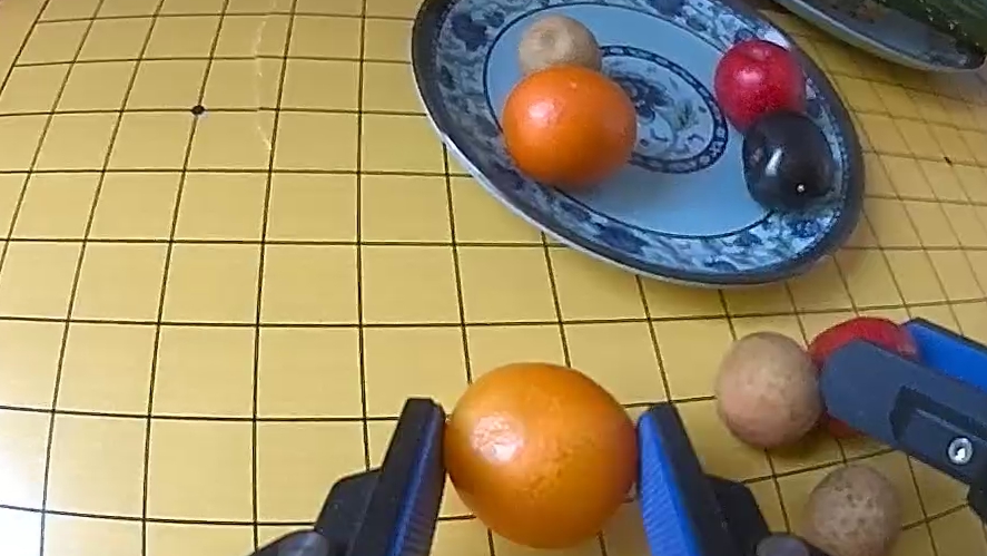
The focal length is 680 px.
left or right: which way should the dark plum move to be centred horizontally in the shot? left
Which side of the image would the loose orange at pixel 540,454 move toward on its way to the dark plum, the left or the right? right
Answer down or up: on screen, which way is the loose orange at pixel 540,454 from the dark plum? down
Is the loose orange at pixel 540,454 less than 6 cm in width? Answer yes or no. yes
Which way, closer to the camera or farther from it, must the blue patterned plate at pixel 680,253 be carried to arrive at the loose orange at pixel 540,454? closer
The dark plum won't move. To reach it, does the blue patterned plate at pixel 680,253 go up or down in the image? up
